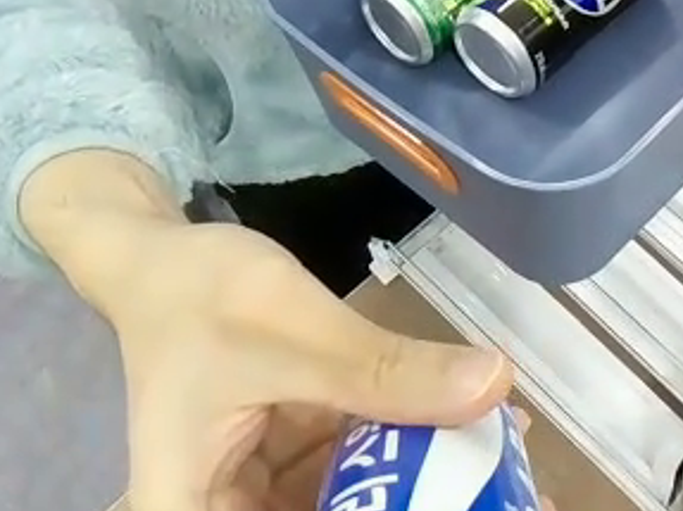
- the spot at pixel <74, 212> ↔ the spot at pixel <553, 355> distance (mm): 401
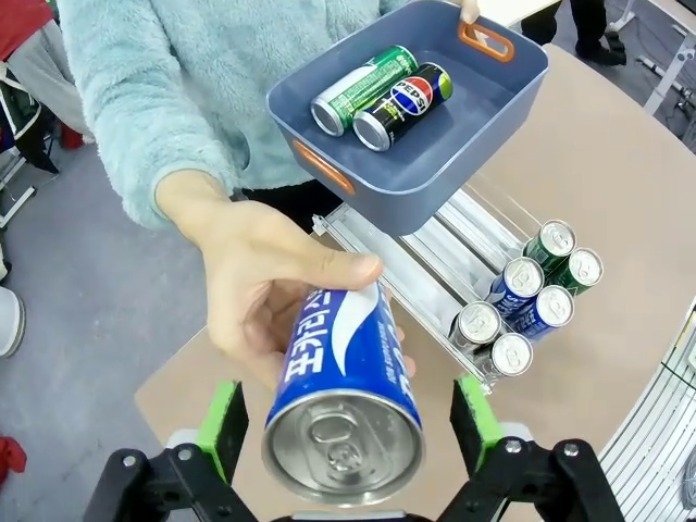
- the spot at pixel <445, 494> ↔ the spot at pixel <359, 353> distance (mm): 484
